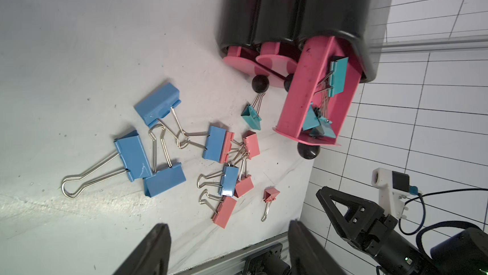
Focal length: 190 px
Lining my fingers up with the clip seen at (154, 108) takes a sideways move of 8.0 cm to the left.
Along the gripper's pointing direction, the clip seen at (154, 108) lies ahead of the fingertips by 14.6 cm.
